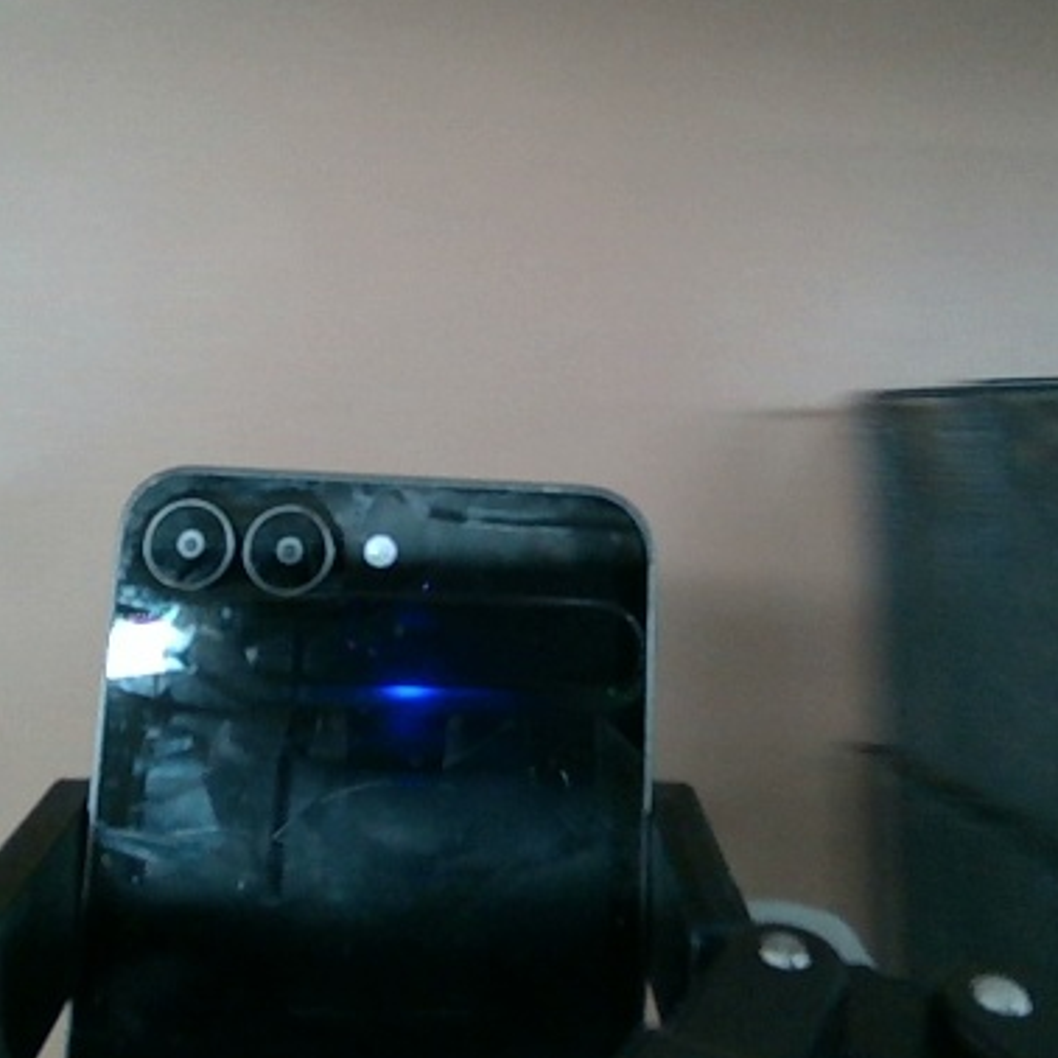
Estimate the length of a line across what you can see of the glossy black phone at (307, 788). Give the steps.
Actual span ≈ 7.6 cm
Edge pixels: (92, 783), (646, 798)
Apparent span = √((646 − 92)² + (798 − 783)²) = 554 px
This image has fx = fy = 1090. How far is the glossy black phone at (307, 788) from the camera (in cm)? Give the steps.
Distance = focal length × actual span / apparent span = 1090 × 7.6 / 554 = 15.0 cm
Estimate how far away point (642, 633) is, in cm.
15.3
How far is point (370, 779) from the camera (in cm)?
14.9
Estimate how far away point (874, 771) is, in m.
0.415
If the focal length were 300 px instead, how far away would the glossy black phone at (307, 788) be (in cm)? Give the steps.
Distance = focal length × actual span / apparent span = 300 × 7.6 / 554 = 4.1 cm
